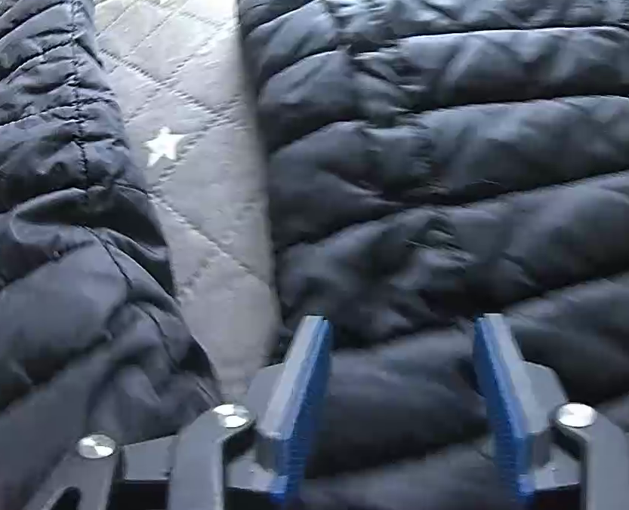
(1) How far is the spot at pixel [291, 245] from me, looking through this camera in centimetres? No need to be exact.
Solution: 19
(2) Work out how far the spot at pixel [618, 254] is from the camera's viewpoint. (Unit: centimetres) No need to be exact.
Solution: 16
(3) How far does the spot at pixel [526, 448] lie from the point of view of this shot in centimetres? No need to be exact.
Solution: 7
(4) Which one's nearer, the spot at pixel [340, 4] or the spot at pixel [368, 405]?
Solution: spot at pixel [368, 405]
